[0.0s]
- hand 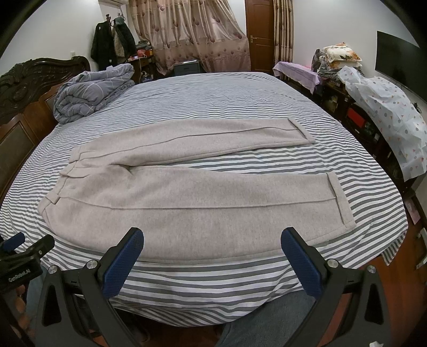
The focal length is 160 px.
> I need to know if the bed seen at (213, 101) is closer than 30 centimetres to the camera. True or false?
false
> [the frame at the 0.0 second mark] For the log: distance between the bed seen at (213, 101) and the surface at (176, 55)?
~334.3 centimetres
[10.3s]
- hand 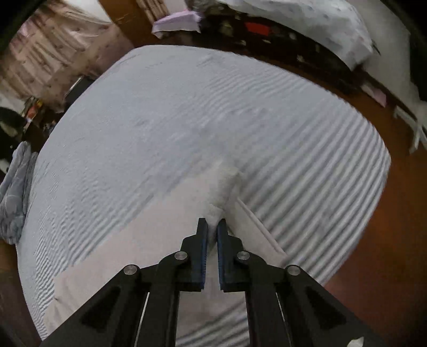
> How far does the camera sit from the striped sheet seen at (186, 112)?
~34.8 centimetres
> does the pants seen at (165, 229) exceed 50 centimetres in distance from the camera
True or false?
false
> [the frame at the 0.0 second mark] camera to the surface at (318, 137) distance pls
~47.7 centimetres
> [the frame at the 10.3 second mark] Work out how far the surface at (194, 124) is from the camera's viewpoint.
~32.5 centimetres
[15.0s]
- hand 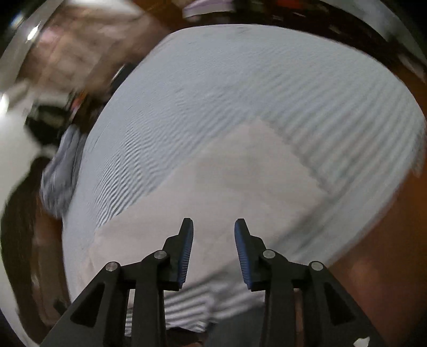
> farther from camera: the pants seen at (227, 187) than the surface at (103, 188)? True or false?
false
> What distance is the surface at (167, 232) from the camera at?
~28.5 centimetres
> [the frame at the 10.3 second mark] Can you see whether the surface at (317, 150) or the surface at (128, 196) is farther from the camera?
the surface at (128, 196)
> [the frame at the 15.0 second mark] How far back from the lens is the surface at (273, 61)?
~28.3 centimetres
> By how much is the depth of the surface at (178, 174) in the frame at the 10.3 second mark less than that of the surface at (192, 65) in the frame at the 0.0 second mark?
261.1 centimetres
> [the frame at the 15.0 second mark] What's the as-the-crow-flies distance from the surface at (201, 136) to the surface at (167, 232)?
~19.5 centimetres
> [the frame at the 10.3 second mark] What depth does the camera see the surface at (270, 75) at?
~33.7 centimetres
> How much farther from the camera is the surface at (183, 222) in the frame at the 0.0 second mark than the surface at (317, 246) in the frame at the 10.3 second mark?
9.2 centimetres
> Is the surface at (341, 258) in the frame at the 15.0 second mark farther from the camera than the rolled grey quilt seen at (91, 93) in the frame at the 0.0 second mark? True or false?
false
